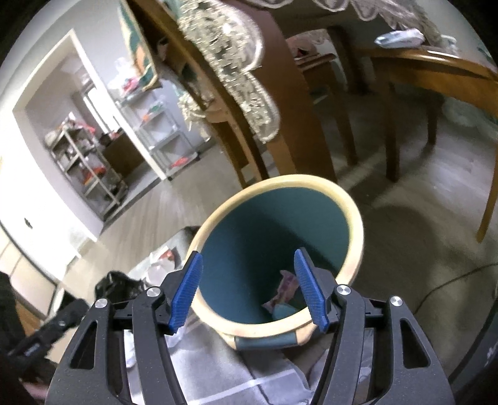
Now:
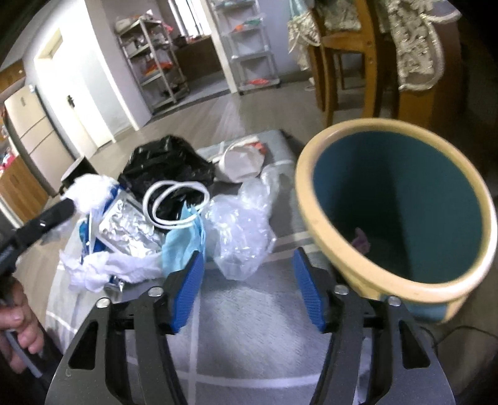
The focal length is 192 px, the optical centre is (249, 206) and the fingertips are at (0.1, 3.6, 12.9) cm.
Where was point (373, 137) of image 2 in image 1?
[244, 207]
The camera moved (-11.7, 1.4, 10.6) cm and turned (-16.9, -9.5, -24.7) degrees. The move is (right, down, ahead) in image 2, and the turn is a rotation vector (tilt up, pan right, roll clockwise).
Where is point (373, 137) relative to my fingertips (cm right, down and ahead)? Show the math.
Same point in image 1: (244, 207)
Lens distortion: too large to triangulate
Depth ≈ 22.8 cm
Right of the camera ≈ 18.3 cm
Down from the camera ≈ -10.2 cm
Offset = (right, down, depth) − fingertips = (18.3, -10.2, 22.8) − (0.1, 3.6, 12.9) = (18.2, -13.8, 9.9) cm
Between the fingers? no
